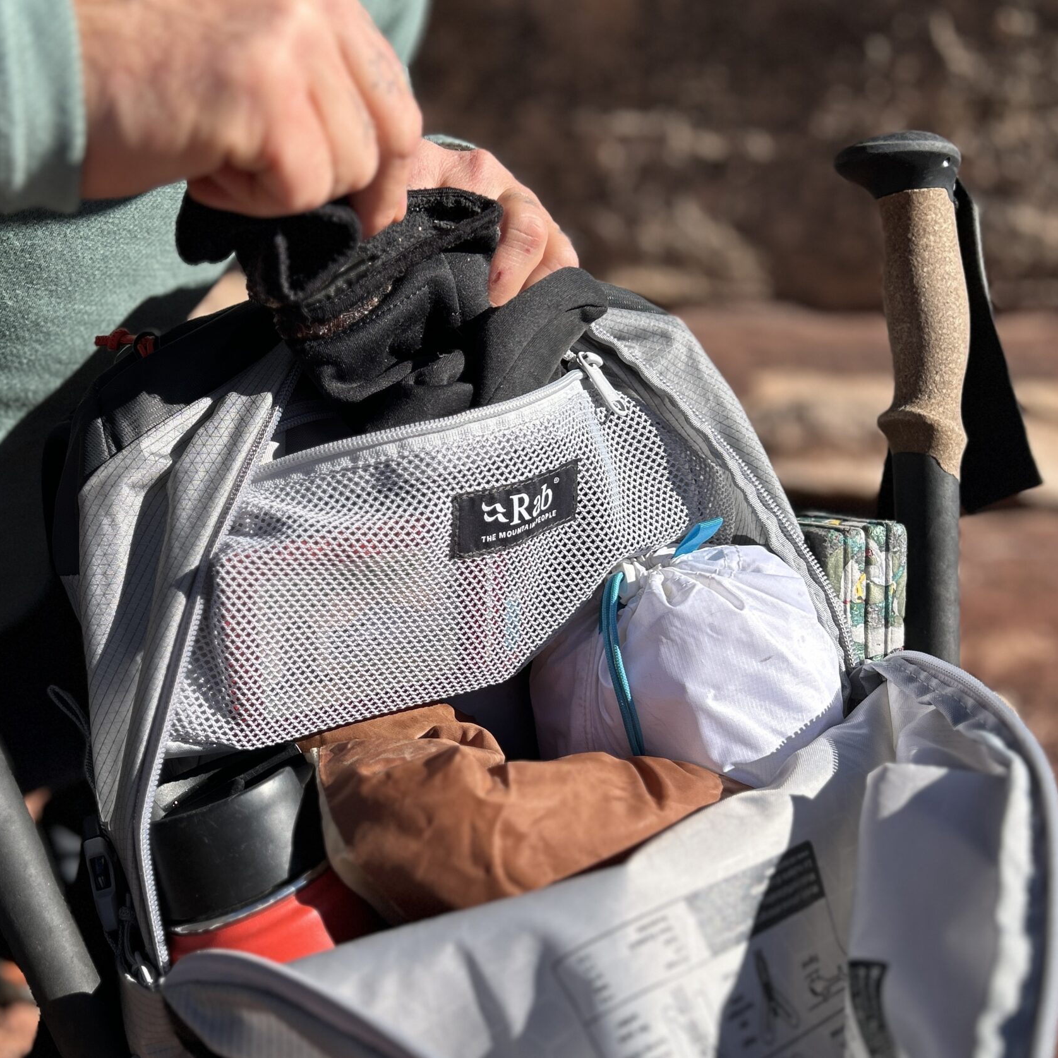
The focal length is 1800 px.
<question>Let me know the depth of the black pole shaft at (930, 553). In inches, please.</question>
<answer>33.4 in.</answer>
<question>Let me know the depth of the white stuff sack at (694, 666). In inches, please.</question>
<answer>29.5 in.</answer>
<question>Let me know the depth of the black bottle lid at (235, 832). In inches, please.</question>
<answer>27.6 in.</answer>
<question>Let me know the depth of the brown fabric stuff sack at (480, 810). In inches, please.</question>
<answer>26.5 in.</answer>
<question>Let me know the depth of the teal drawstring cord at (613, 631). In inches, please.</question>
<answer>30.6 in.</answer>
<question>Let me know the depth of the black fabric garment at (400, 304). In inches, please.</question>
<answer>29.2 in.</answer>
